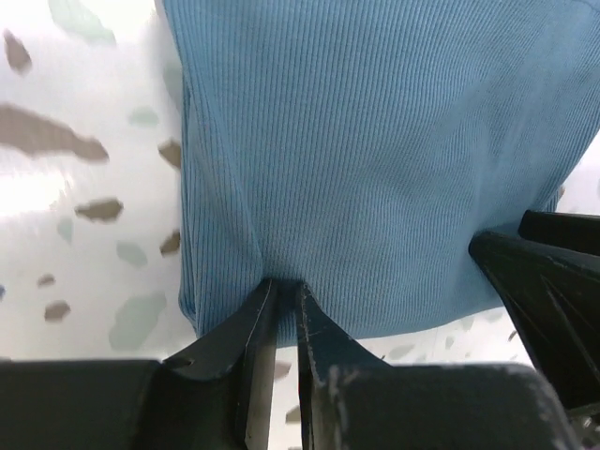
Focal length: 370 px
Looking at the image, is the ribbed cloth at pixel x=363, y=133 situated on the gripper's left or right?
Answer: right
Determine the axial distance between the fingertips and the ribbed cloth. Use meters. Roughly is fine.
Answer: 0.03
